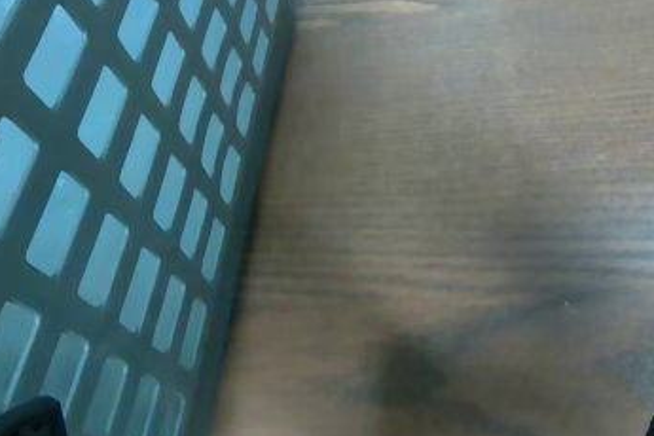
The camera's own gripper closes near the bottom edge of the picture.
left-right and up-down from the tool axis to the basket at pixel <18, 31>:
Left by 7.5 centimetres, up by 4.8 centimetres.
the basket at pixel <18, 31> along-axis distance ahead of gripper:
7.0 centimetres.
